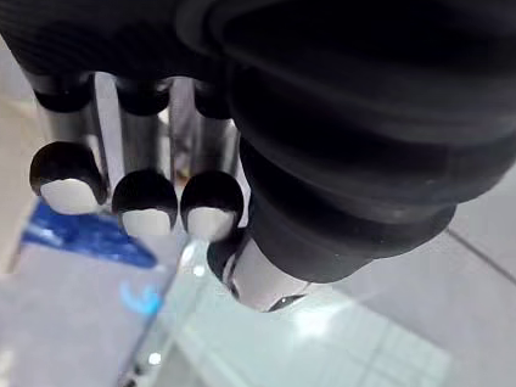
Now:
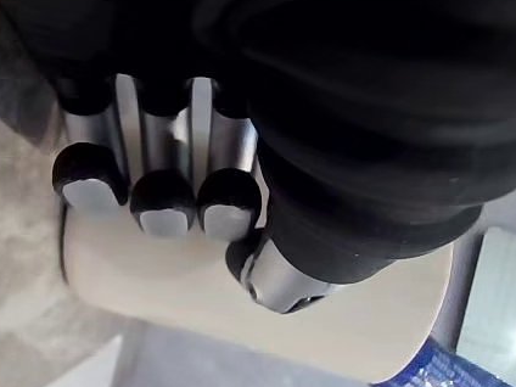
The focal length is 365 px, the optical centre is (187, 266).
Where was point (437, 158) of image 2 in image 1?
on the gripper
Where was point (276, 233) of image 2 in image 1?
on the gripper
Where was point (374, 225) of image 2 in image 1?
on the gripper
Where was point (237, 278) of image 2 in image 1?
on the gripper
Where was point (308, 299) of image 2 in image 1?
on the gripper
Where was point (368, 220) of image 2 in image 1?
on the gripper
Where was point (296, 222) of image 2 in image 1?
on the gripper
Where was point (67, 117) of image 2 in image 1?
on the gripper
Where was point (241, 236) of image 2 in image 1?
on the gripper
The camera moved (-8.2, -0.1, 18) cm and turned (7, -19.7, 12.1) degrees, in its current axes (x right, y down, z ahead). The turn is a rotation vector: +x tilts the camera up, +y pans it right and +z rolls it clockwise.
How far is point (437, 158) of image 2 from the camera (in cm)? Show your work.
In image 1: it moves with the camera, so can't triangulate
Depth by eye: about 5.1 cm
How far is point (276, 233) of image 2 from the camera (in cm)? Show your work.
In image 1: it moves with the camera, so can't triangulate
Depth by eye: about 8.4 cm
